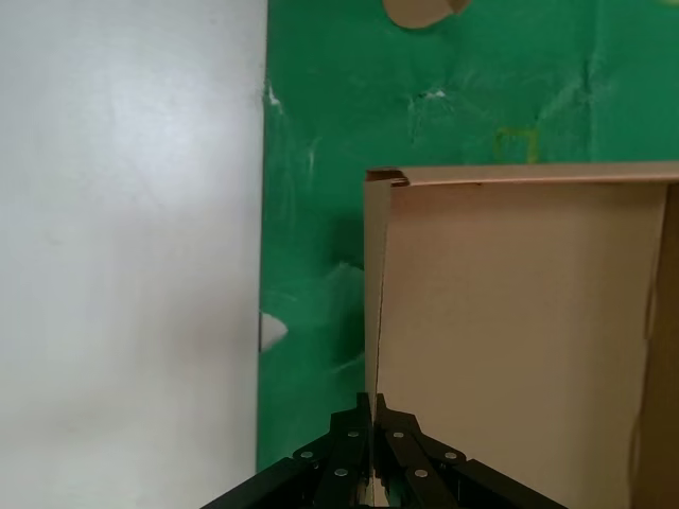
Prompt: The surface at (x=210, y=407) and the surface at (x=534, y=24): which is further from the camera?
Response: the surface at (x=534, y=24)

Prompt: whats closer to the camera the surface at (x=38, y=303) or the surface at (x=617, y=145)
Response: the surface at (x=38, y=303)

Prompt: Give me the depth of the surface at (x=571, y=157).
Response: about 13.3 inches

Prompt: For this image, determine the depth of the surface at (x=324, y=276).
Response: about 10.9 inches

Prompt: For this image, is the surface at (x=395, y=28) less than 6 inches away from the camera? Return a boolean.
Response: false

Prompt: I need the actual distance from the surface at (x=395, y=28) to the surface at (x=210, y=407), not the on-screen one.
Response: about 11.0 inches

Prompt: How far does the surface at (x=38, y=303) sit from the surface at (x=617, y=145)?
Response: about 17.5 inches

